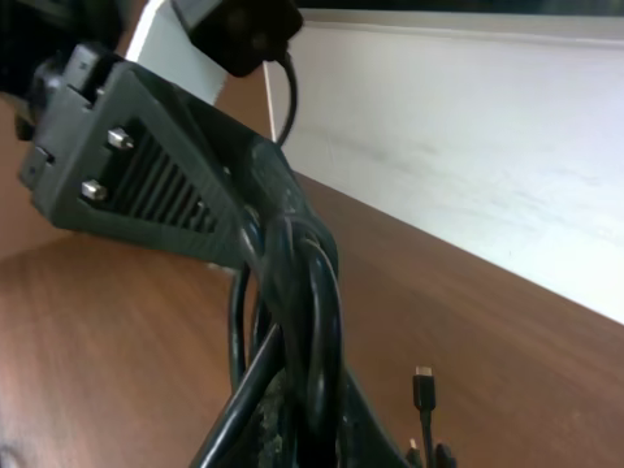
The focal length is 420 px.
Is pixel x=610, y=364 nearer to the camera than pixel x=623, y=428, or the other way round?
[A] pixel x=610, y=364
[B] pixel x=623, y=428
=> [B] pixel x=623, y=428
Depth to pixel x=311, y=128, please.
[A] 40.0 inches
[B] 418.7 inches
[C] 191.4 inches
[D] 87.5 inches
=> [A] 40.0 inches
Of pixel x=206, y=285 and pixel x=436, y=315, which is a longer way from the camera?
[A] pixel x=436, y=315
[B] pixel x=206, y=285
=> [B] pixel x=206, y=285
